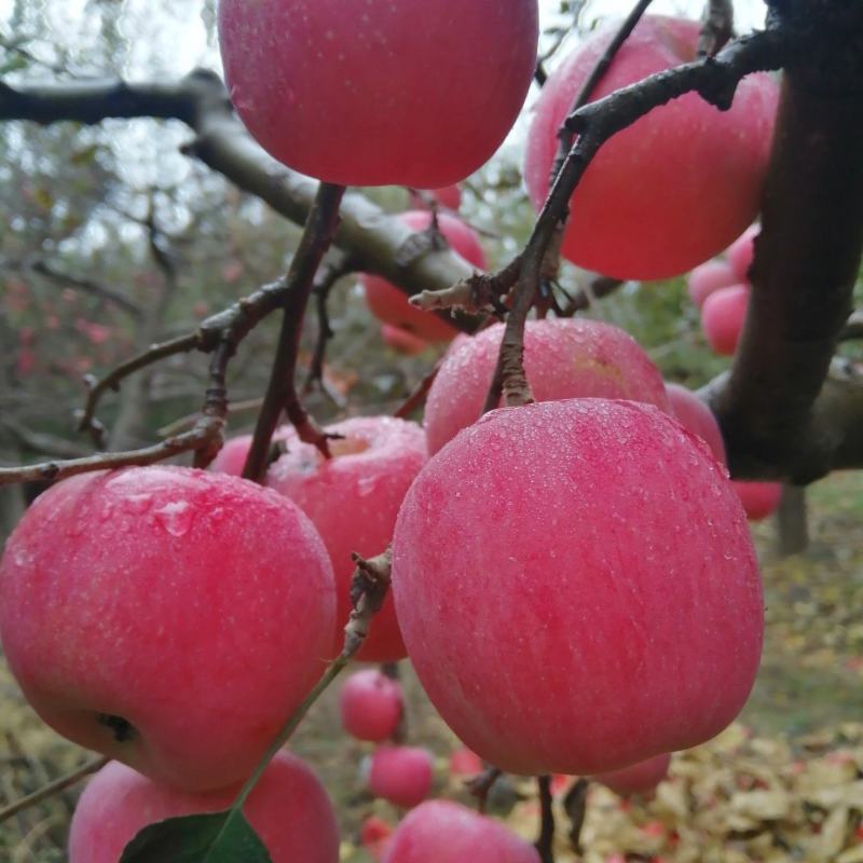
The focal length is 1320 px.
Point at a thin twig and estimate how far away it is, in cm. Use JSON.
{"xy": [292, 333], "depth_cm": 34.8}
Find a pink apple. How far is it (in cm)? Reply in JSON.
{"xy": [577, 587], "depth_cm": 25.7}
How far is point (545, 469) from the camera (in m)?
0.26
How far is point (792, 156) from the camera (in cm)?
32.9
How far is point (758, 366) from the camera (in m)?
0.39
